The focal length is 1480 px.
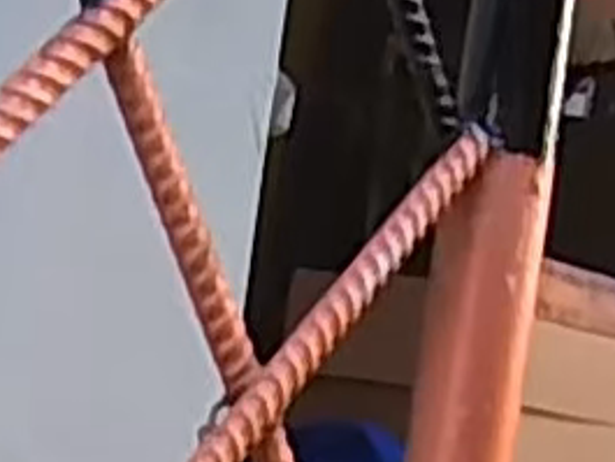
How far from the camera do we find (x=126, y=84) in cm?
36.9

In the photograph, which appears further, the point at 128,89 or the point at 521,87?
the point at 521,87

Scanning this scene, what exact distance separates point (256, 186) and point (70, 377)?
0.356ft

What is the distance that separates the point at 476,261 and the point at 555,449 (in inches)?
34.91

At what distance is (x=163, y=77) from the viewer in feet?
1.74

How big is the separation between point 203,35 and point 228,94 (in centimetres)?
2.3

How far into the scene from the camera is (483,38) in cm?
44.3

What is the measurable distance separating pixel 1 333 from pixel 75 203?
0.145ft

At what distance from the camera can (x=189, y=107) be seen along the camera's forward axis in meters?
0.53

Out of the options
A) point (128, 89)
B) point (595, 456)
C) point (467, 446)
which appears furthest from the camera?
point (595, 456)

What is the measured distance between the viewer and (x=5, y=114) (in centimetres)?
34.0

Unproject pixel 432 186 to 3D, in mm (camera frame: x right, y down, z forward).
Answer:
(35, -12, 416)

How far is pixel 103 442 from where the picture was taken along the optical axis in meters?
0.46

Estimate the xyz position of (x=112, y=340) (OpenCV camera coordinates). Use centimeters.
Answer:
(-6.0, 3.4, 46.0)

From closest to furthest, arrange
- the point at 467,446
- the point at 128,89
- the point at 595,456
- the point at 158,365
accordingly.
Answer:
the point at 128,89, the point at 467,446, the point at 158,365, the point at 595,456

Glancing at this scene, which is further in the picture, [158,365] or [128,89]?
[158,365]

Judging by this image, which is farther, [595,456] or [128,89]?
[595,456]

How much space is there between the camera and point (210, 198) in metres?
0.52

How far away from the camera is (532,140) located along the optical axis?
0.44 meters

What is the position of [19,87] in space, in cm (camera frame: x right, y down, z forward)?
(-6.5, -3.3, 34.3)

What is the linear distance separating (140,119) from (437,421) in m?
0.13

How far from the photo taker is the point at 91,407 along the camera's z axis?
0.46 meters

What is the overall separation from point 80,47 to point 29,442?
0.496 feet
